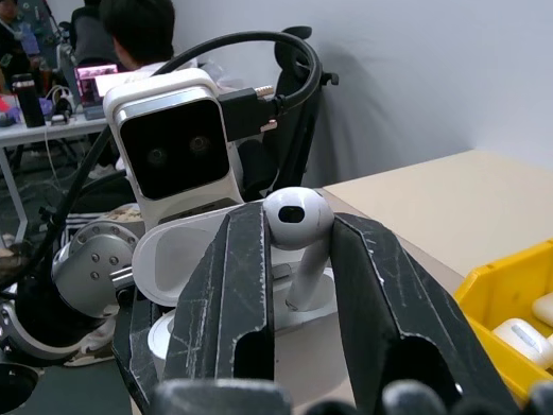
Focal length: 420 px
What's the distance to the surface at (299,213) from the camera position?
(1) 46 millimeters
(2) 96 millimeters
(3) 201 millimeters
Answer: 2
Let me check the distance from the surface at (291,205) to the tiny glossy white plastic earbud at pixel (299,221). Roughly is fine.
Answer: 4 millimeters.
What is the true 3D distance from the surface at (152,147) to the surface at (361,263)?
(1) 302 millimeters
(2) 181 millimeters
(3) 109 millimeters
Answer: 3
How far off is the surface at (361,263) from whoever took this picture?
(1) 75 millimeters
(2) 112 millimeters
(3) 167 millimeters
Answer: 1
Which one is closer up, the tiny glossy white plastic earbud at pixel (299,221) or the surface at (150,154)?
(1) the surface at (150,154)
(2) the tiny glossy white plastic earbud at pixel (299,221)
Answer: 2
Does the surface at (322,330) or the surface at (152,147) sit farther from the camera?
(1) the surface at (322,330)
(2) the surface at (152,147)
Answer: 2
